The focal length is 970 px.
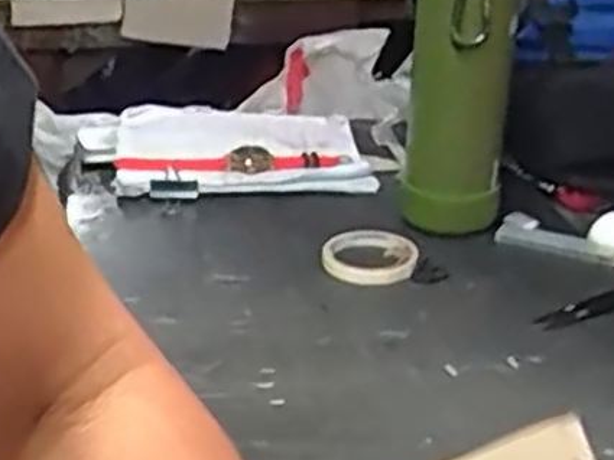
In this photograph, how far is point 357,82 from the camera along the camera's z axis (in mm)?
1672

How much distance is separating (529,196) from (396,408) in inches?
18.86

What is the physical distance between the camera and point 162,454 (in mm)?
292

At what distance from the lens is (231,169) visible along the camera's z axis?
112.5cm

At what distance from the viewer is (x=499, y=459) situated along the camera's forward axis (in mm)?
557

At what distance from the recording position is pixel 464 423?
676mm

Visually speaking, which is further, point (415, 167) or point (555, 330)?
point (415, 167)

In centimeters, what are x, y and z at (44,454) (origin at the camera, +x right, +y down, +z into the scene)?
(-8.1, 6.9, 29.1)

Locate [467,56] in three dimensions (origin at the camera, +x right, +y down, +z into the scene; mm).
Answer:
(146, -158, 921)

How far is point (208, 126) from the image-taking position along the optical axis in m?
1.238

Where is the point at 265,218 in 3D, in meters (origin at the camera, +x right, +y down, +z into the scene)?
(-0.043, -0.012, 0.990)

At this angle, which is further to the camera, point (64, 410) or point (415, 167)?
point (415, 167)

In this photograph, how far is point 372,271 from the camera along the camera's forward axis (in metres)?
0.871

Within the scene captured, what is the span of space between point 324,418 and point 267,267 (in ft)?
0.876

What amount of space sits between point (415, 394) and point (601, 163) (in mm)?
409

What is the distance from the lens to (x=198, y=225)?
103.6 centimetres

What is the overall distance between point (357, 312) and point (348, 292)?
0.040m

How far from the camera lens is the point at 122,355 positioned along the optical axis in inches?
12.06

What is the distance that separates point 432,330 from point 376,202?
234mm

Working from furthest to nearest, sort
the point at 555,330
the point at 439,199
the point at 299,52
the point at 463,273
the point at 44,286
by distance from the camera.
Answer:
the point at 299,52 → the point at 439,199 → the point at 463,273 → the point at 555,330 → the point at 44,286

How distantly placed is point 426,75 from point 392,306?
0.249m

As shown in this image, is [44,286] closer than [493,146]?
Yes

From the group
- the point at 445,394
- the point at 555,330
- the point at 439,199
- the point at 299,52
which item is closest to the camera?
the point at 445,394
